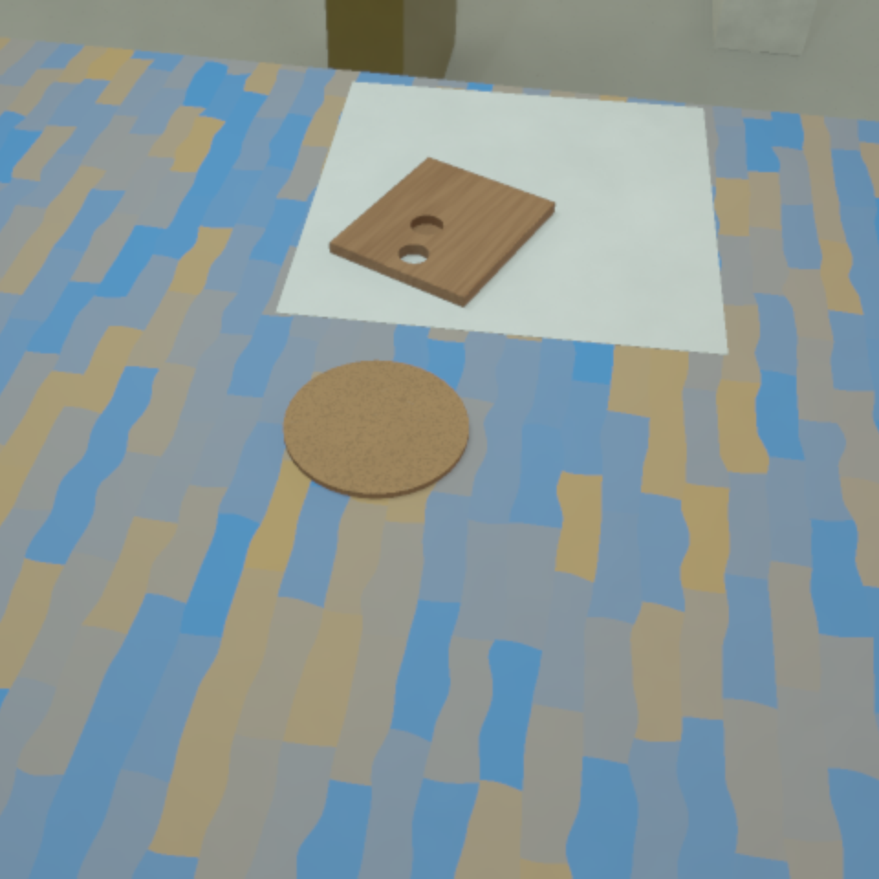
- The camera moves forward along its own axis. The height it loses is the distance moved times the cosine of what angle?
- 44°
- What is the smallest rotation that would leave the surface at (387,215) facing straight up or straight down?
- 0°
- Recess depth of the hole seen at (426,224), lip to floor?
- 7 millimetres
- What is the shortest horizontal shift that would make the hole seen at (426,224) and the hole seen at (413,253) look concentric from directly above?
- 31 millimetres
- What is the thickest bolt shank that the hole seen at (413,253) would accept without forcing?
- 20 millimetres
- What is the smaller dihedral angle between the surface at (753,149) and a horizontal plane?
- 0°
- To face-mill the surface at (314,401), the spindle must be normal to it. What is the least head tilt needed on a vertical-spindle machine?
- 0°
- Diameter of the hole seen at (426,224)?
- 21 millimetres
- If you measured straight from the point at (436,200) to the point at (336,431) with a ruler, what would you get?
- 213 millimetres
